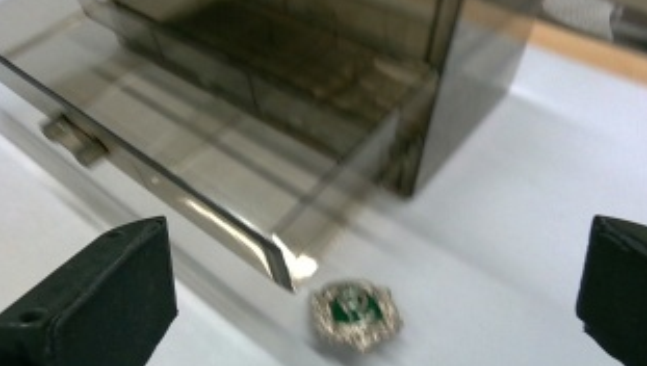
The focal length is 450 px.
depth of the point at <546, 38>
The point at <546, 38> sits about 0.397 meters away.

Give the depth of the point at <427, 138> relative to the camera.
It's roughly 0.196 meters from the lens.

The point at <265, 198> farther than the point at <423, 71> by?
Roughly 0.043 meters.

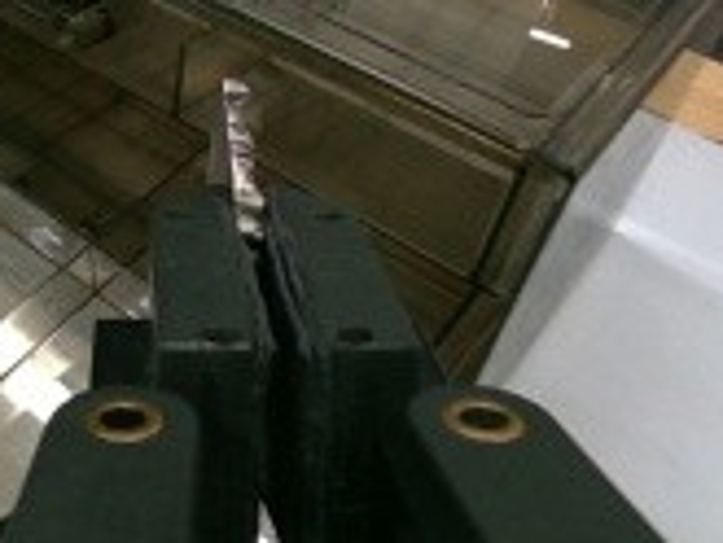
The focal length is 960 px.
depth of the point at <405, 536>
The point at <405, 536> sits about 0.078 meters away.

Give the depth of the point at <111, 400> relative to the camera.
It's roughly 0.071 meters from the lens.

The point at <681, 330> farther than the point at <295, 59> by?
Roughly 0.119 meters.

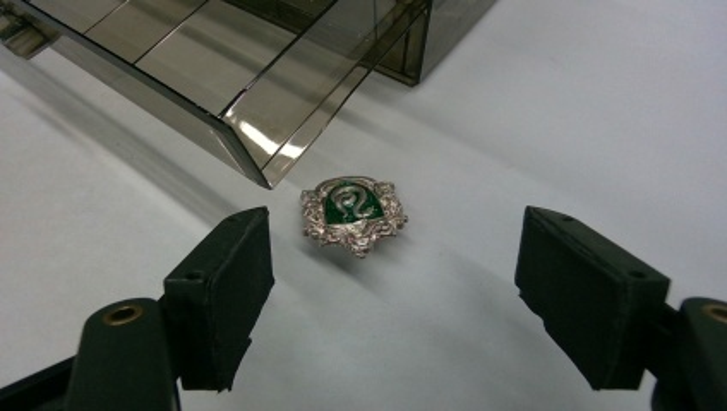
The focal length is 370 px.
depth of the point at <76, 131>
The point at <76, 131> sits about 0.153 meters away.

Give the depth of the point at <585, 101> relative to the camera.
It's roughly 0.163 meters from the lens.

